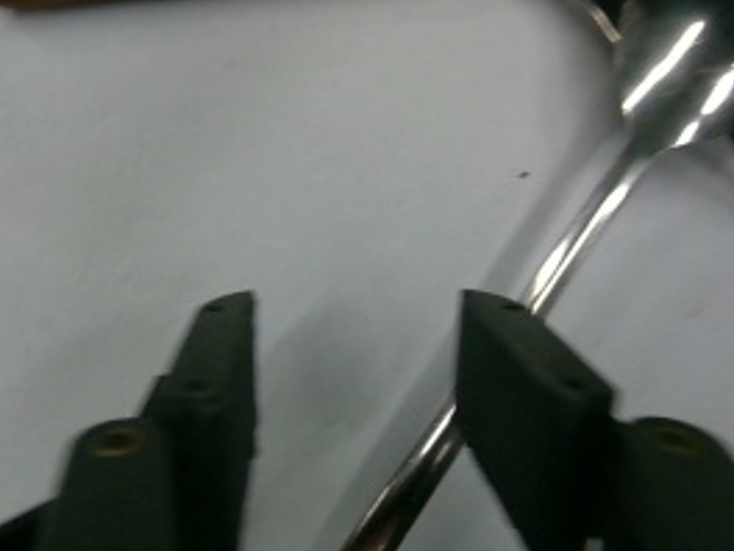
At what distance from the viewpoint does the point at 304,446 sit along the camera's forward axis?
0.13 metres

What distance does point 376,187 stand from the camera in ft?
0.44

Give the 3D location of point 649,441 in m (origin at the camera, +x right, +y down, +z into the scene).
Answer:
(0.031, 0.019, 0.070)

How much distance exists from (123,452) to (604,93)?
0.13 metres

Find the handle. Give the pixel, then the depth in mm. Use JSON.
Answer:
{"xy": [568, 257], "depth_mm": 136}

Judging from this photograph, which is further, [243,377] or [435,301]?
[435,301]

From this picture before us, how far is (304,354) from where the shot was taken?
0.422 ft

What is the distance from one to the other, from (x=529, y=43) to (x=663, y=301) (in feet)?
0.21

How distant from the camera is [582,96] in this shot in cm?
14.1

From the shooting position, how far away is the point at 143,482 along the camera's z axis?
0.06m

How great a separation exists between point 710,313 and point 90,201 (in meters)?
0.14

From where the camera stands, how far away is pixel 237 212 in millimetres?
131

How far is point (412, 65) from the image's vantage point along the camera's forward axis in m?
0.14

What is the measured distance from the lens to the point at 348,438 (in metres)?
0.13

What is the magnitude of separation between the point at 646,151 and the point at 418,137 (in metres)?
0.05

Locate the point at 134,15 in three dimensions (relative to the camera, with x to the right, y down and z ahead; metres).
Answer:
(-0.053, -0.059, 0.135)

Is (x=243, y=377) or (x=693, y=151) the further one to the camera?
(x=693, y=151)
